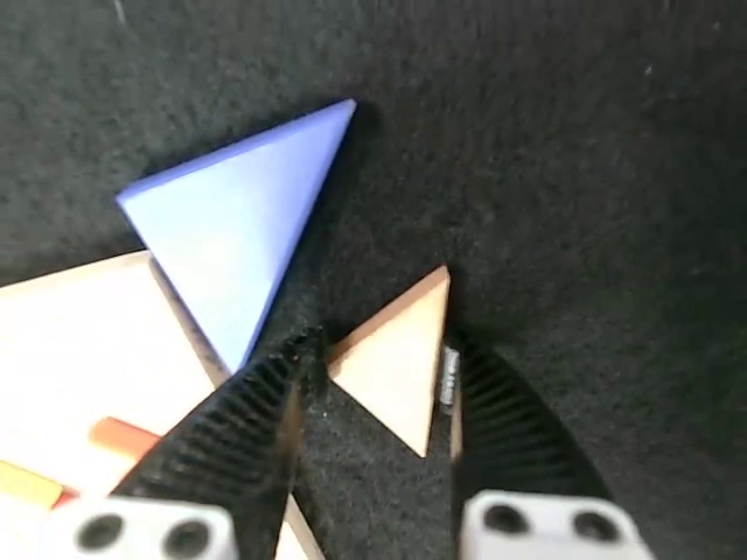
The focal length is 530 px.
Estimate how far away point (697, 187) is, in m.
0.10
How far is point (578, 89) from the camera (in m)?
0.10
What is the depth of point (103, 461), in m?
0.14
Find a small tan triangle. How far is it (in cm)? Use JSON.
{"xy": [397, 368], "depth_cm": 12.0}
